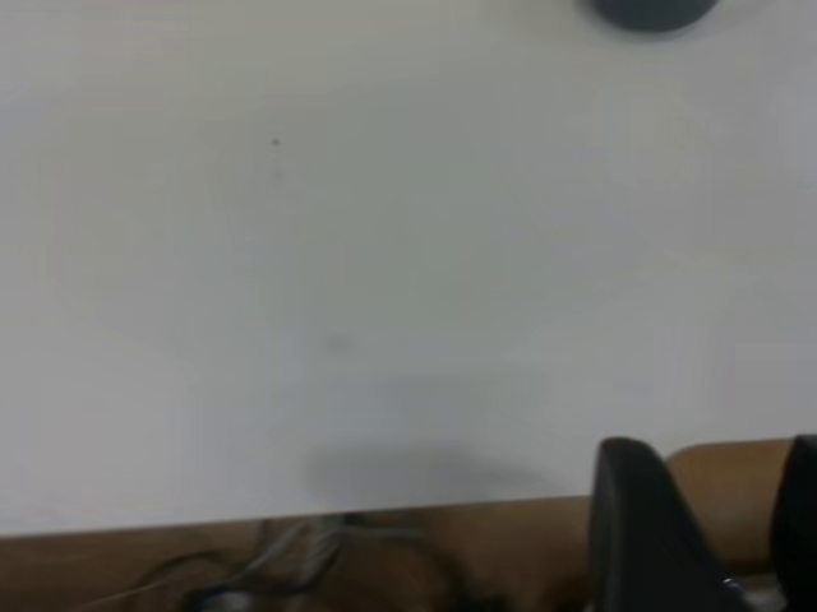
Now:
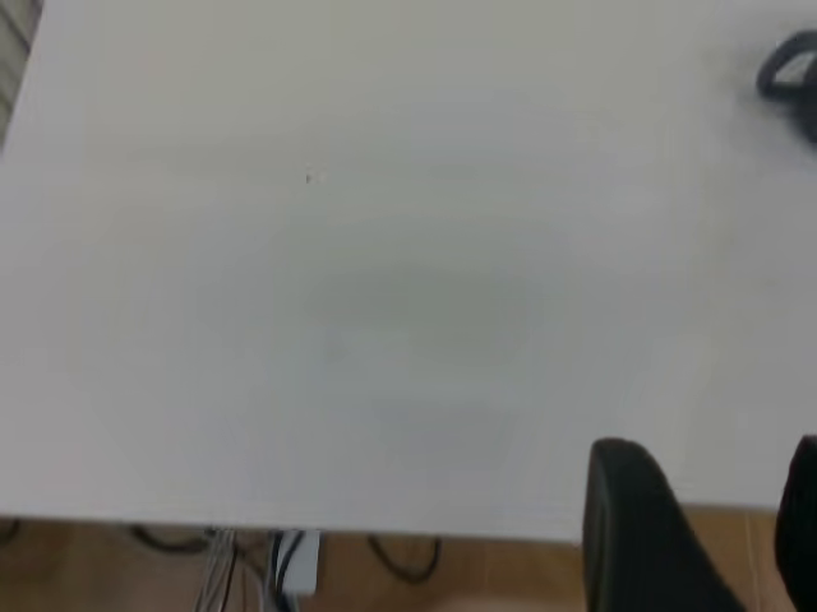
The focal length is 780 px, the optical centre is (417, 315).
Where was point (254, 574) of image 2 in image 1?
hidden
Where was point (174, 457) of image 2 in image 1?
[186, 459]
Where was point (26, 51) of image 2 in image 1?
out of view
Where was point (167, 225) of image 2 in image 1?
[134, 213]
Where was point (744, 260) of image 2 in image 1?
[752, 174]
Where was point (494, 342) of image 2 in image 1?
[493, 300]
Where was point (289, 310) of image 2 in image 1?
[276, 292]
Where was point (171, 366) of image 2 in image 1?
[167, 367]
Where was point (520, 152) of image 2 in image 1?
[498, 77]
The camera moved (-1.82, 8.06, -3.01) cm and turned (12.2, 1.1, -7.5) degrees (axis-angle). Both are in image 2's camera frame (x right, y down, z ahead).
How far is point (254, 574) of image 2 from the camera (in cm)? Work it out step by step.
Match in image 1: hidden, so can't triangulate
Depth by eye ≈ 125.8 cm
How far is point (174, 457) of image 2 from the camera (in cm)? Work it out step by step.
Match in image 1: (186, 459)
Lens distortion: small
Without the rotation = (186, 459) rotated by (-12.2, -1.1, 7.5) degrees = (126, 606)
Parallax in y = 606 − 457 = 149 px
Pixels from centre = 606 − 315 = 291 px
Depth = (focal length × move down − pixels from centre × move ahead) ÷ parallax = (780 × 8.06 − 291 × (-3.01)) ÷ 149 = (6286.8 − (-875.91)) ÷ 149 = 7162.71 ÷ 149 = 48.1 cm
